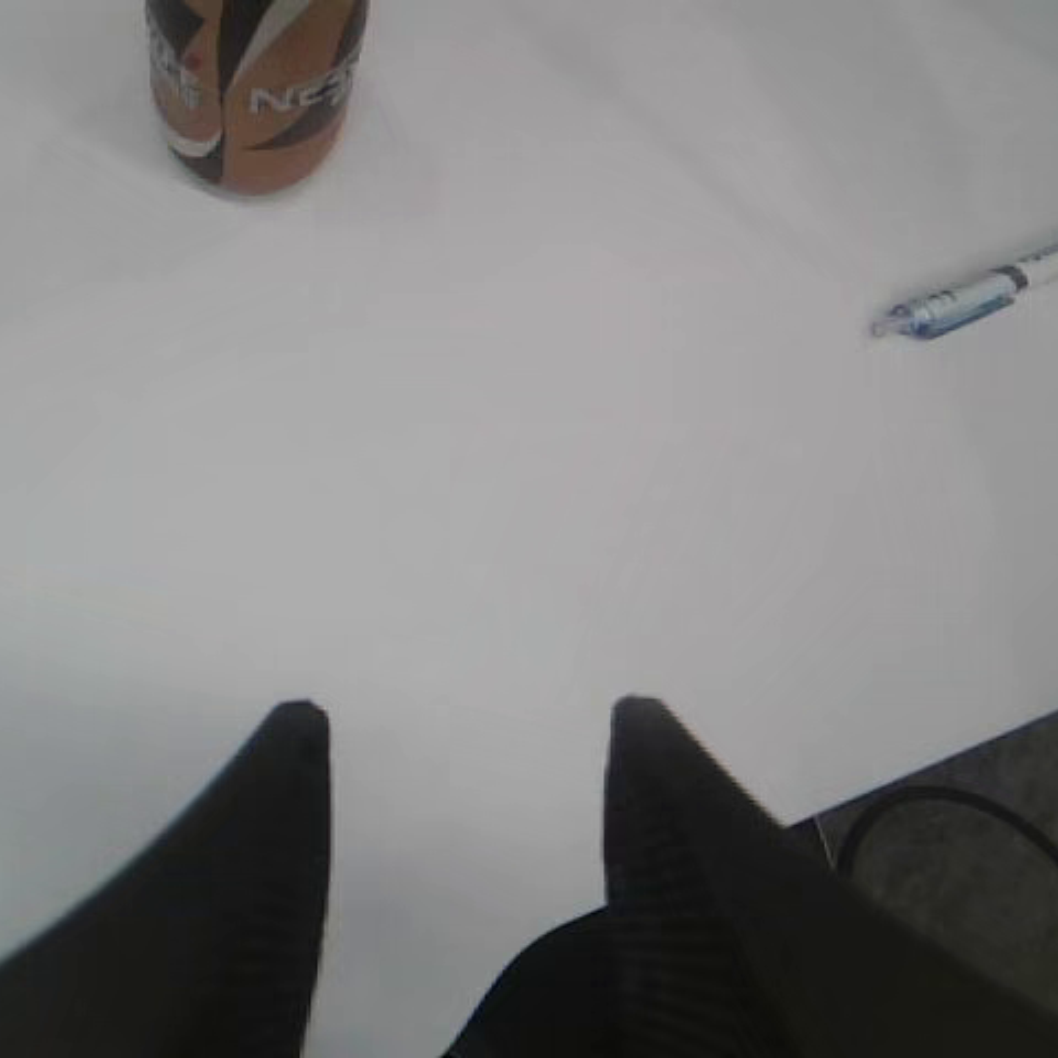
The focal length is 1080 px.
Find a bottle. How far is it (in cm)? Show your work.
Location: (256, 91)
Endpoints: (153, 98), (349, 98)
Apparent span = 349 - 153 = 196 px
Actual span ≈ 5.5 cm
Distance from the camera = focal length × actual span / apparent span = 1080 × 5.5 / 196 = 30.3 cm
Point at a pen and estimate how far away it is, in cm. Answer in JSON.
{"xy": [1012, 283], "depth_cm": 39.2}
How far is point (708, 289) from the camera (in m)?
0.38
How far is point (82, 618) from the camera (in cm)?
30.9
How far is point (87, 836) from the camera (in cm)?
30.0
